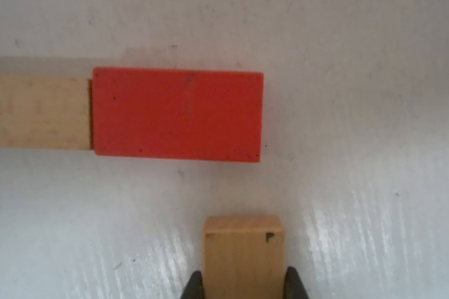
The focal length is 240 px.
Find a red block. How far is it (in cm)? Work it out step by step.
Location: (163, 112)
Edge pixels: (93, 111), (261, 117)
Size in the image = √((261 − 93)² + (117 − 111)²) = 168 px
True size ≈ 6.2 cm
Distance = focal length × true size / size in the image = 240 × 6.2 / 168 = 8.9 cm
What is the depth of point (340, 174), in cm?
10.1
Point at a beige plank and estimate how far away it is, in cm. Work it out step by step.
Location: (243, 275)
Edge pixels: (204, 291), (282, 291)
Size in the image = 282 − 204 = 78 px
True size ≈ 2.8 cm
Distance = focal length × true size / size in the image = 240 × 2.8 / 78 = 8.6 cm
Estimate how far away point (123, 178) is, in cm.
10.2
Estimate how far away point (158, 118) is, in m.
0.089
